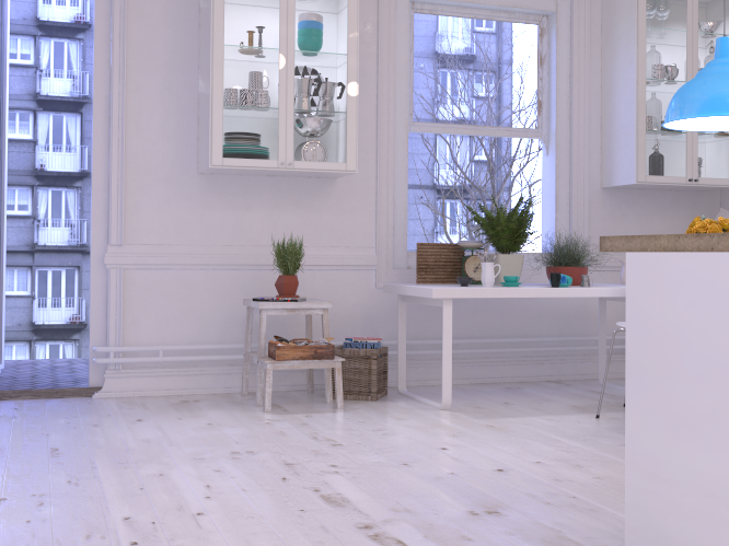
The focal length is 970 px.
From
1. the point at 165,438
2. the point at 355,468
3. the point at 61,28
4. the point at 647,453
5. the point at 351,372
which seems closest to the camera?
the point at 647,453

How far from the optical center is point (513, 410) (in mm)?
4933

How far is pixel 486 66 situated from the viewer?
20.3ft

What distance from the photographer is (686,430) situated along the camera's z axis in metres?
2.38

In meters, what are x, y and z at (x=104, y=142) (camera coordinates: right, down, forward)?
(-1.43, -0.72, 5.35)

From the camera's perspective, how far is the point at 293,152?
523 cm

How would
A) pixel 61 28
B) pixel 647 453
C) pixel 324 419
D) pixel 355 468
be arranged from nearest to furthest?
pixel 647 453 < pixel 355 468 < pixel 324 419 < pixel 61 28

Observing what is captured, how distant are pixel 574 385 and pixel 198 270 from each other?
2.35 meters

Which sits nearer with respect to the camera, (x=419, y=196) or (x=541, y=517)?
(x=541, y=517)

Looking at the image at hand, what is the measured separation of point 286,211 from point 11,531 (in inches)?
123

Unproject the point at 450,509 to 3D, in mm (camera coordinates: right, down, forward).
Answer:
(266, 729, 3023)

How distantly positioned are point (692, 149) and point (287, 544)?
172 inches

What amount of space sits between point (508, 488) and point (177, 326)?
8.80ft

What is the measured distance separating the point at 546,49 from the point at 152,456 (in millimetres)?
3896

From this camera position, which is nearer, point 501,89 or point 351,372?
point 351,372

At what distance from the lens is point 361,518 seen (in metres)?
2.92

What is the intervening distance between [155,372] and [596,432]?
2438 millimetres

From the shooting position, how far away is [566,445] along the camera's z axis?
13.2 ft

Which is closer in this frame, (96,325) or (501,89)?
(96,325)

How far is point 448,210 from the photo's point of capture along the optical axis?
9.59m

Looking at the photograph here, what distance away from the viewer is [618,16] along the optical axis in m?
6.09

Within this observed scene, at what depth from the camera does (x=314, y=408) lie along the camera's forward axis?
4958 mm

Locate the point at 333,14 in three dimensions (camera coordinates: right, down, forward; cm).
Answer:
(-17, -142, 529)
